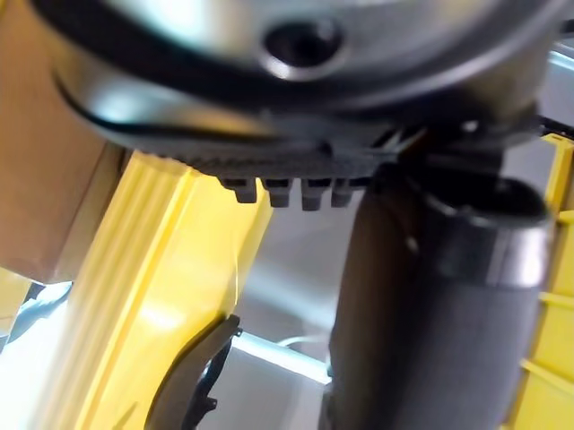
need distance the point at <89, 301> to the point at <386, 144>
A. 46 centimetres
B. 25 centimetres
B. 25 centimetres

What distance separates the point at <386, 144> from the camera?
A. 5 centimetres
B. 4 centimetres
A. 5 centimetres

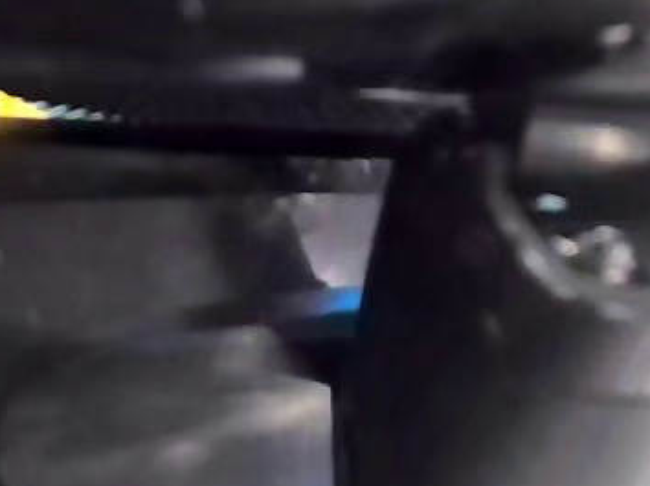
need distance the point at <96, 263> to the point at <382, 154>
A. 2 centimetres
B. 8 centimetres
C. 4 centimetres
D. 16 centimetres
C. 4 centimetres

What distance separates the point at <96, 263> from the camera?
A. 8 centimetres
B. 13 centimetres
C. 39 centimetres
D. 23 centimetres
A. 8 centimetres

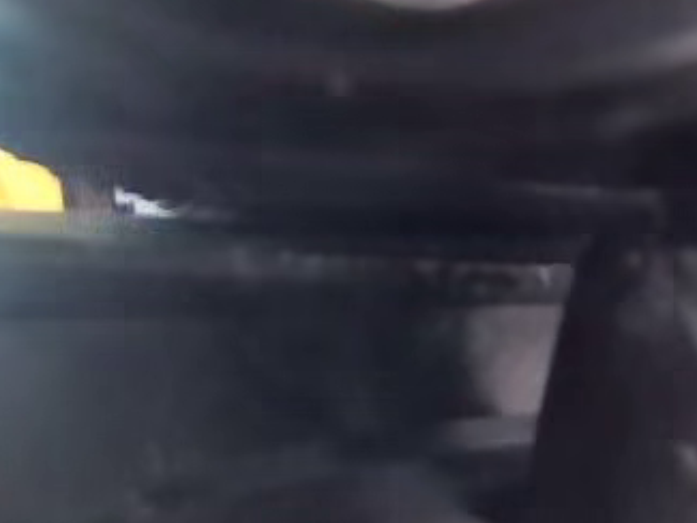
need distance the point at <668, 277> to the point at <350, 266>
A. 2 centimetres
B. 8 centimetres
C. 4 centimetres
C. 4 centimetres

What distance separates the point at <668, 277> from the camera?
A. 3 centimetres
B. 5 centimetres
B. 5 centimetres

